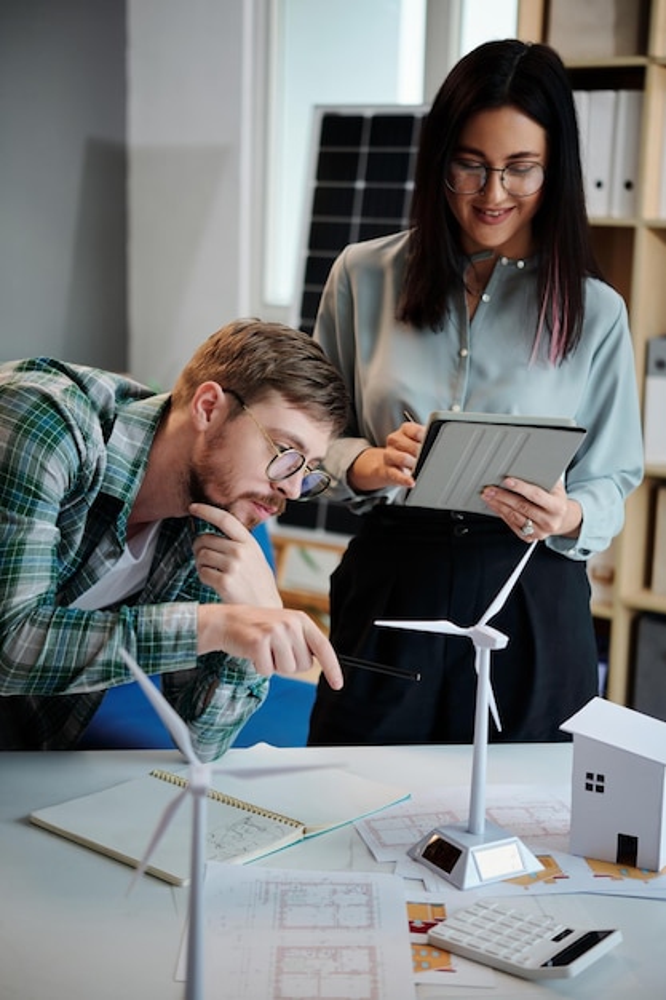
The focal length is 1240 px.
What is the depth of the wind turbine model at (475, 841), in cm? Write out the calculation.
Edge pixels: (531, 544), (537, 872)
True size ≈ 36.5 cm
Size in pixels = √((537 - 531)² + (872 - 544)²) = 328 px
Distance = focal length · true size / size in pixels = 1240 · 36.5 / 328 = 138.0 cm
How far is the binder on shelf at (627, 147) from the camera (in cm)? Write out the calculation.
Edge pixels: (629, 90), (622, 217)
True size ≈ 30.8 cm
Size in pixels = √((629 - 622)² + (217 - 90)²) = 127 px
Distance = focal length · true size / size in pixels = 1240 · 30.8 / 127 = 300.7 cm
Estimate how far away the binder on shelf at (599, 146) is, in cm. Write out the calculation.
Edge pixels: (603, 90), (597, 217)
True size ≈ 31.0 cm
Size in pixels = √((603 - 597)² + (217 - 90)²) = 127 px
Distance = focal length · true size / size in pixels = 1240 · 31.0 / 127 = 302.7 cm
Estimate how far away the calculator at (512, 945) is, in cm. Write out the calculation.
Edge pixels: (437, 923), (598, 961)
True size ≈ 15.9 cm
Size in pixels = √((598 - 437)² + (961 - 923)²) = 165 px
Distance = focal length · true size / size in pixels = 1240 · 15.9 / 165 = 119.5 cm
